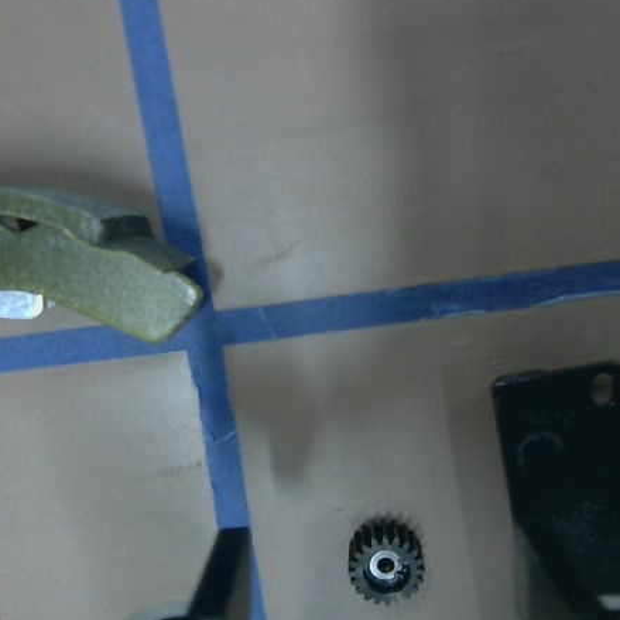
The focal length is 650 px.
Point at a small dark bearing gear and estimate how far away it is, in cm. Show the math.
Position in the image: (384, 548)
Edge pixels: (386, 520), (386, 603)
Apparent size = 603 - 520 = 83 px
Actual size ~ 2.3 cm
Depth = focal length * actual size / apparent size = 650 * 2.3 / 83 = 18.0 cm
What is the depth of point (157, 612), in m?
0.201
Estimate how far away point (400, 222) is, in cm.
17.7
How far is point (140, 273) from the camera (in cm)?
15.7
